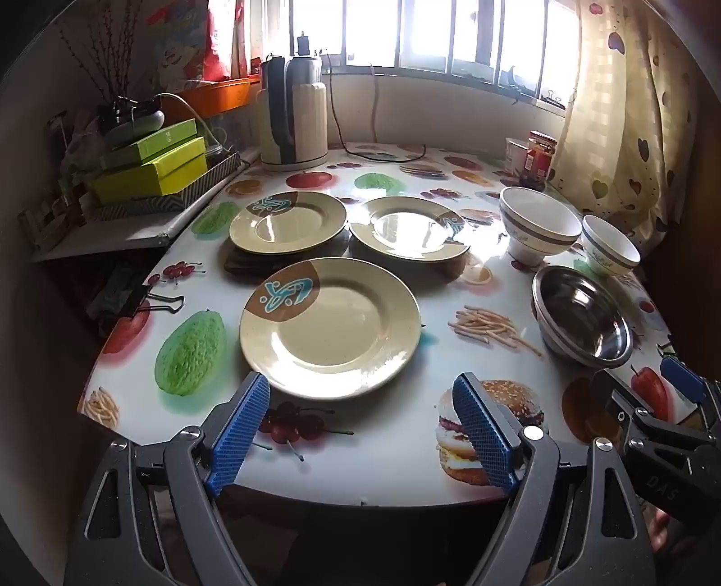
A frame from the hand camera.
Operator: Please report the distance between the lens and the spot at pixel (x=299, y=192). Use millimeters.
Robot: That's 369 mm.
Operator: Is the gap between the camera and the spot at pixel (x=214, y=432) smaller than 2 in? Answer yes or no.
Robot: No.
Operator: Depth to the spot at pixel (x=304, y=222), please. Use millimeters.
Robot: Its depth is about 332 mm.
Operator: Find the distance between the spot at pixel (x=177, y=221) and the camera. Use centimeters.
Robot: 37.7 cm.
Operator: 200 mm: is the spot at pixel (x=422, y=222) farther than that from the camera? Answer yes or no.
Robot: Yes.
